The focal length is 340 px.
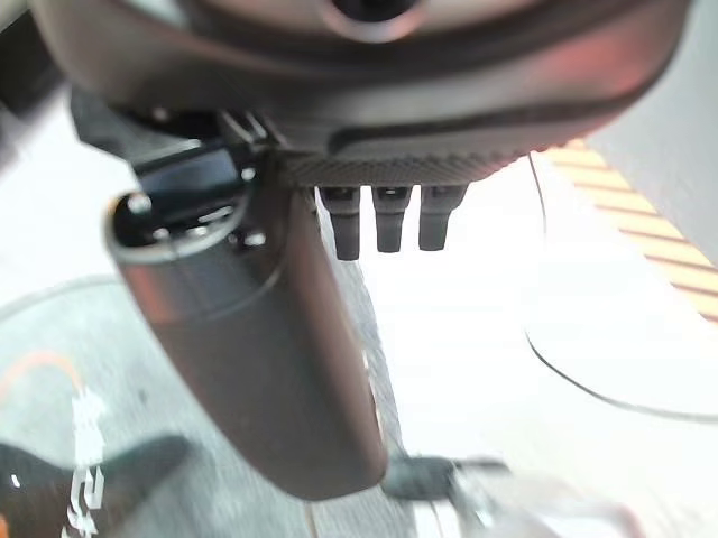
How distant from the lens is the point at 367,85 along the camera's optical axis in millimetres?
46

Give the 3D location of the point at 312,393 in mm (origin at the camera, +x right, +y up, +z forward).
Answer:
(-9, -23, 66)

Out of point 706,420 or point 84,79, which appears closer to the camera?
point 84,79

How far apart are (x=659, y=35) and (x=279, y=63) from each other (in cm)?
5.1

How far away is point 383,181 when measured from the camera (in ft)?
0.261

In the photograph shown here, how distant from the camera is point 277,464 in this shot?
75 mm

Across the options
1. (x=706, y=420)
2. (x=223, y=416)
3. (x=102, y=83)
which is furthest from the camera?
(x=706, y=420)

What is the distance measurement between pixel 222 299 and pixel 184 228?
0.50 inches

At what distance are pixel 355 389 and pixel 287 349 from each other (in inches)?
0.98

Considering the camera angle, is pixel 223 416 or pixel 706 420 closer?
pixel 223 416

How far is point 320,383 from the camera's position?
0.066 metres

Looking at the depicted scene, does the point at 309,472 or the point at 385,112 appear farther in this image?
the point at 309,472

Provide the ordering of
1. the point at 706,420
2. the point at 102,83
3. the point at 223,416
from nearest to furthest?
the point at 102,83, the point at 223,416, the point at 706,420

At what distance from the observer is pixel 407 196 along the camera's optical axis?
0.456 feet

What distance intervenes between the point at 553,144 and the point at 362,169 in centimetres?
3.6

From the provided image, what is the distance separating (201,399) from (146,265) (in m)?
0.028

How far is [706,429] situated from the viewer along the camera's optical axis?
0.432 meters

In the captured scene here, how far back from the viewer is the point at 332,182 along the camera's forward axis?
0.259 feet

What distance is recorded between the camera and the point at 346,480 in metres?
0.085

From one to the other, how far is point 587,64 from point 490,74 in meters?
0.014

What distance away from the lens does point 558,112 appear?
5.1 cm

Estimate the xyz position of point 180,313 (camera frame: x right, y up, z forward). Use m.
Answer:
(-0.027, -0.005, 0.052)

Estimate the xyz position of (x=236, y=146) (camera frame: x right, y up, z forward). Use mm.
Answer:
(-19, 21, 52)
